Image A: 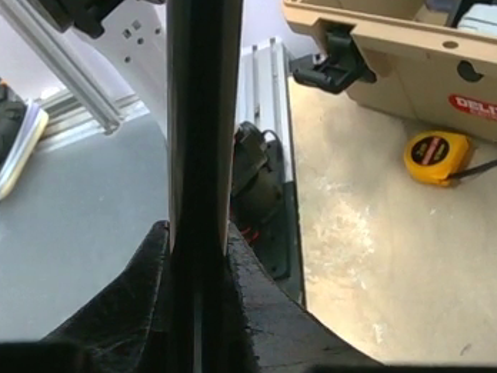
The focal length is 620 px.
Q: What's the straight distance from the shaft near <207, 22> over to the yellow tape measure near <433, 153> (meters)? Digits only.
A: 0.614
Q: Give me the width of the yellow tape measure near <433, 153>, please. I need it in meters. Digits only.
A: 0.065
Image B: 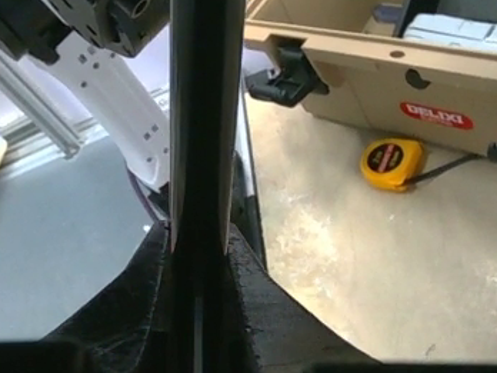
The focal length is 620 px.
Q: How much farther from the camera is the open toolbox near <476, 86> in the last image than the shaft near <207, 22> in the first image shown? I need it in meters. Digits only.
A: 0.402
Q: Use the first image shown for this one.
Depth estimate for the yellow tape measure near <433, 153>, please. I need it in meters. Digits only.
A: 0.650
